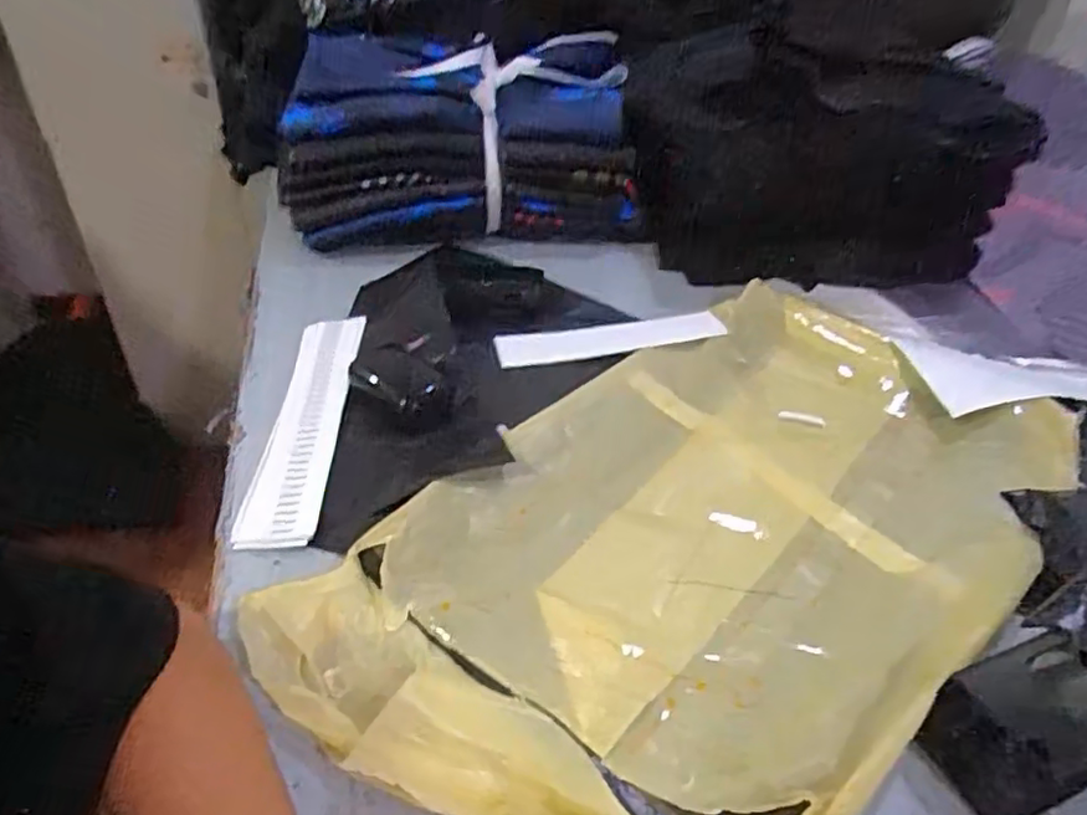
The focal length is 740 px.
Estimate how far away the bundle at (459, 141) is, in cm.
73.4
